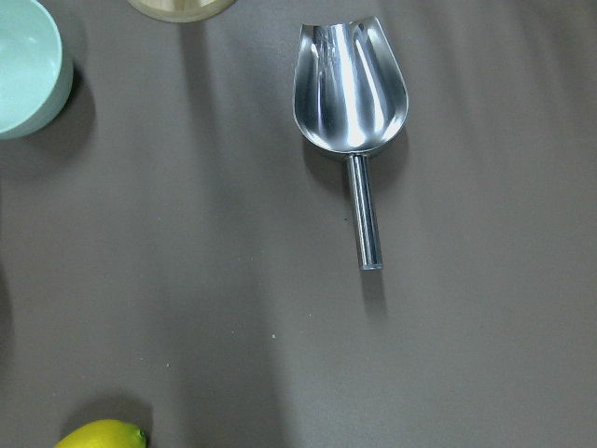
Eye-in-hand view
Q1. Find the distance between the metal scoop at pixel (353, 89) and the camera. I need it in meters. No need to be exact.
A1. 0.37 m, roughly.

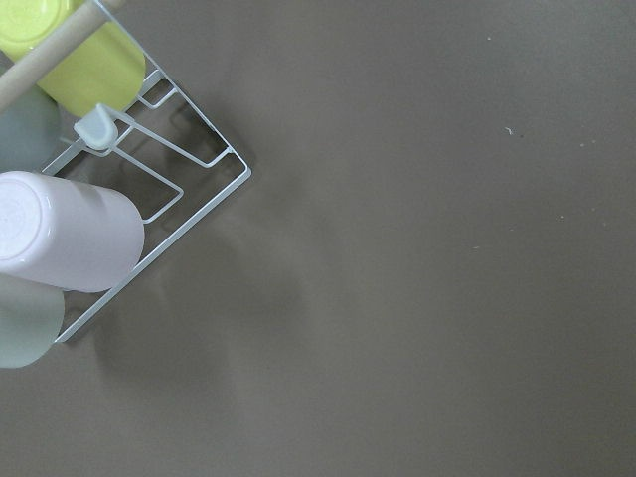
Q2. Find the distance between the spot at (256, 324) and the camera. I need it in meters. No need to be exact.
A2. 0.39 m, roughly.

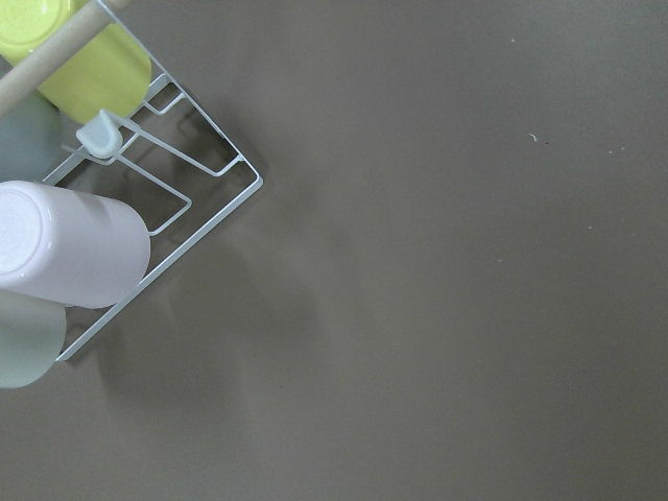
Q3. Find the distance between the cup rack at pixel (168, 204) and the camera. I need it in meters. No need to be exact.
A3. 0.41 m, roughly.

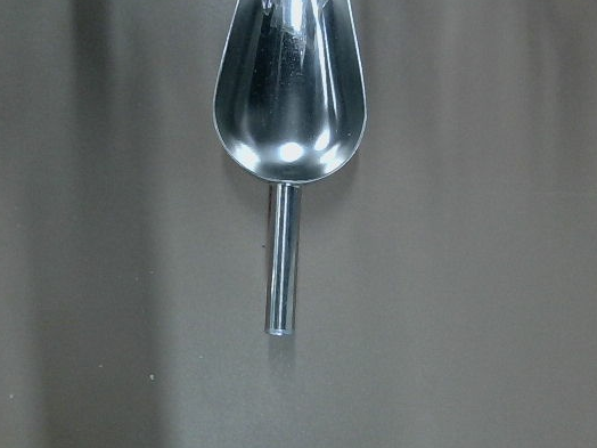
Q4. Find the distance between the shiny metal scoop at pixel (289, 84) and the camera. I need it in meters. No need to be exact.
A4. 0.34 m, roughly.

